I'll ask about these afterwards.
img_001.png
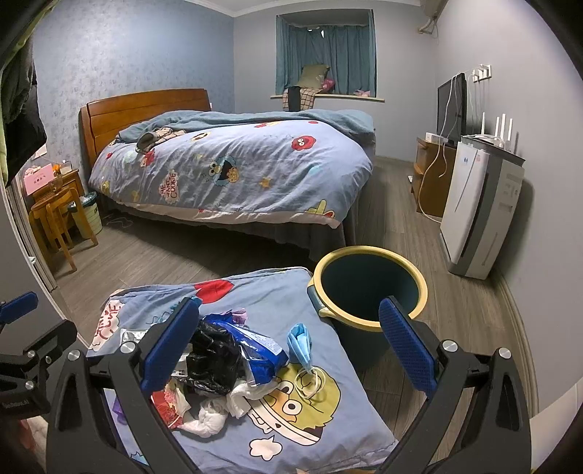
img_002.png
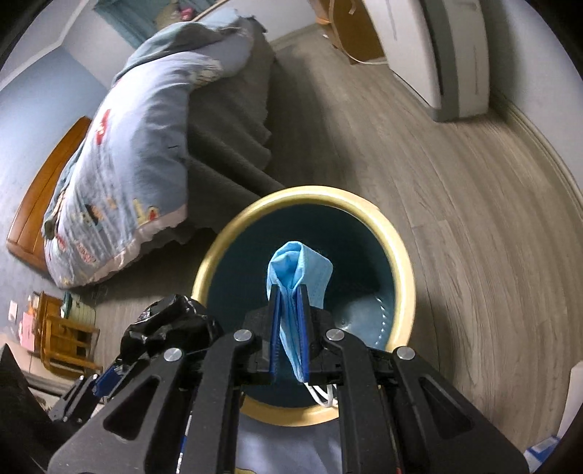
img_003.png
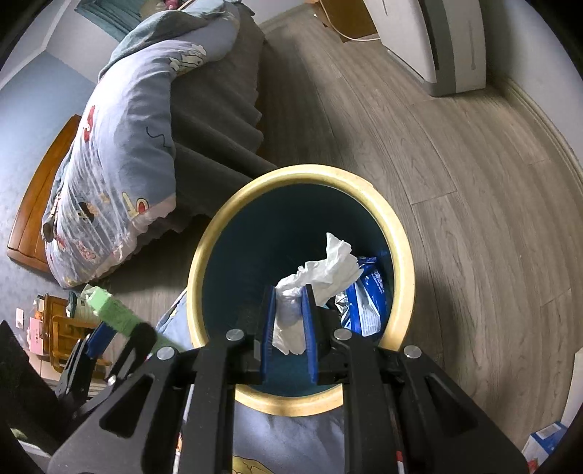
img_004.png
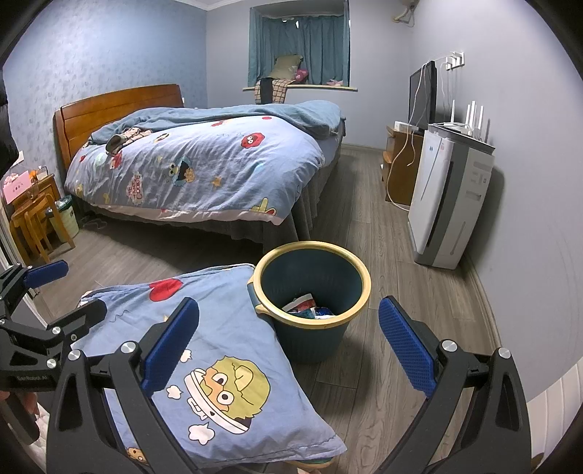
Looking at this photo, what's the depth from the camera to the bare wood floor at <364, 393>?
47.1 cm
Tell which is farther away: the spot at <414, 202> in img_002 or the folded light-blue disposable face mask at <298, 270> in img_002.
the spot at <414, 202> in img_002
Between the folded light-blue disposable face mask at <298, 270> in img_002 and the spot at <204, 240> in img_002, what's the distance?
68.9 cm
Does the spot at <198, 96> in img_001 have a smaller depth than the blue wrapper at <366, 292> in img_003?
no
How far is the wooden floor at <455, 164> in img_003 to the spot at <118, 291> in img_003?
158.8 cm
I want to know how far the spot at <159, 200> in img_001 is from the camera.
95.8 cm
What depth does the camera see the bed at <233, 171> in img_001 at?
76.1 cm
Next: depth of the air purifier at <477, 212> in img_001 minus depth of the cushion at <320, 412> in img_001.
41.0 cm
